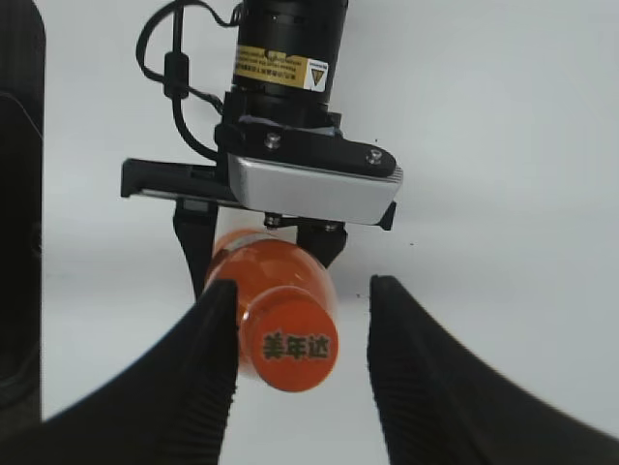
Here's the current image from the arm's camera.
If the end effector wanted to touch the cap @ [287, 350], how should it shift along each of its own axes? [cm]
left 0.6, down 3.3, forward 2.7
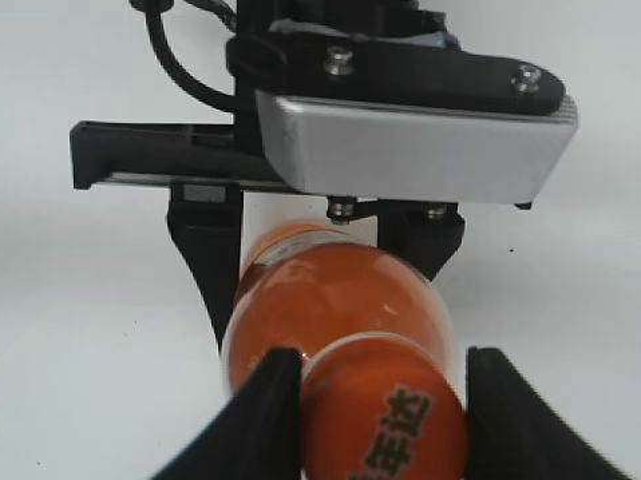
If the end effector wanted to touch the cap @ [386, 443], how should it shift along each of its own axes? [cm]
left 0.0, down 0.1, back 0.9
